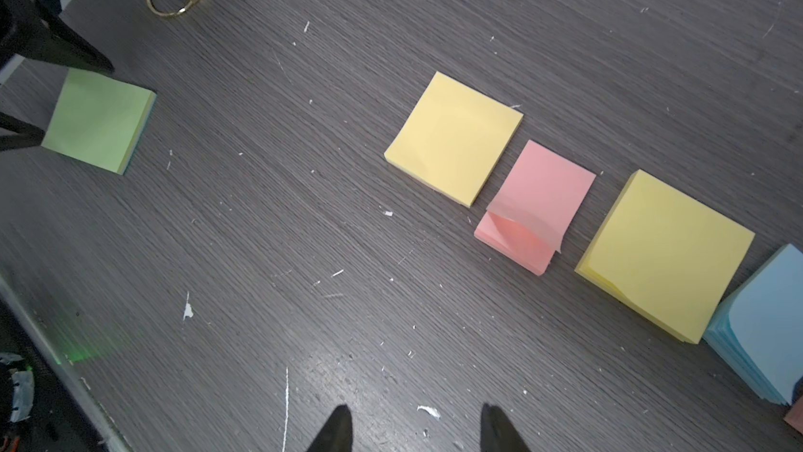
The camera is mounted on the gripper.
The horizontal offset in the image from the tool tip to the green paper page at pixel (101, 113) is 29.5 cm left.
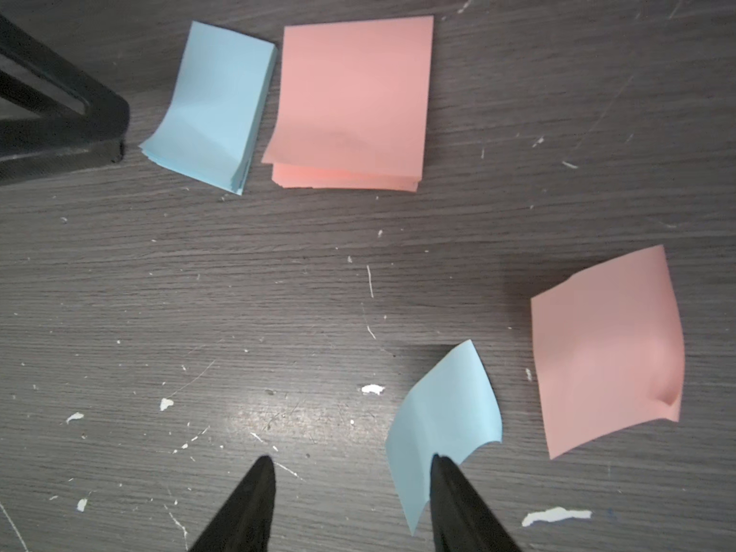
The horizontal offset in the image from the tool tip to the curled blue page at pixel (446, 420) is 4.6 cm right.
